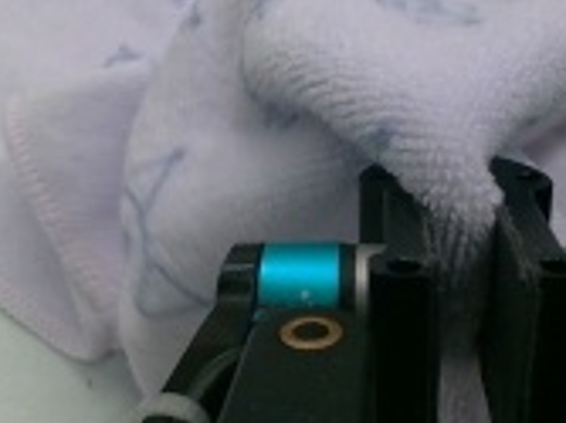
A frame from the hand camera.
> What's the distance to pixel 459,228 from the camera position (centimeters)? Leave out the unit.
9
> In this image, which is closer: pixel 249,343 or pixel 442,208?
pixel 249,343
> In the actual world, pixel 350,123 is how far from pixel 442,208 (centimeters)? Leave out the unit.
2
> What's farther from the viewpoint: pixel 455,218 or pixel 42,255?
pixel 42,255
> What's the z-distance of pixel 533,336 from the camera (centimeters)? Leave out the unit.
8
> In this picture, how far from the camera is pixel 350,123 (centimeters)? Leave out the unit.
10
